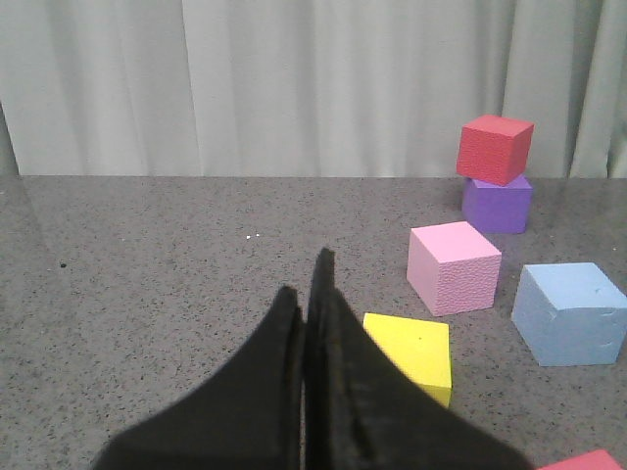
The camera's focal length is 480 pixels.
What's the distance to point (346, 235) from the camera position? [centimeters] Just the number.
57.6
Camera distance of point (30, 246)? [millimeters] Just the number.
570
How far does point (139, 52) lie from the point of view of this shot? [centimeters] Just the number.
66.8
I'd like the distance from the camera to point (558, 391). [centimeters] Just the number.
36.7
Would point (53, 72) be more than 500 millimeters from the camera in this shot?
Yep.
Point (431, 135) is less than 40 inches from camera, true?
Yep.
